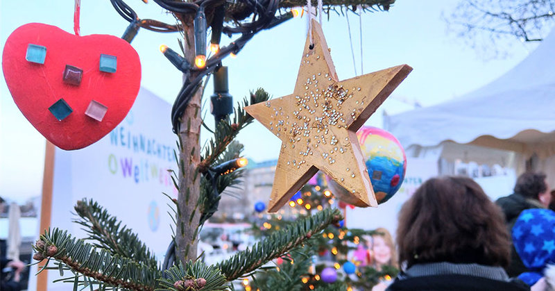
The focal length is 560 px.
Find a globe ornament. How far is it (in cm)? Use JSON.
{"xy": [378, 164], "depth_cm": 43.2}
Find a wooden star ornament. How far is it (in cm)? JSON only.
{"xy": [324, 124], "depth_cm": 34.2}
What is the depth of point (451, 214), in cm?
41.7
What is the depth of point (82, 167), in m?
0.458
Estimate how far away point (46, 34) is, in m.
0.338
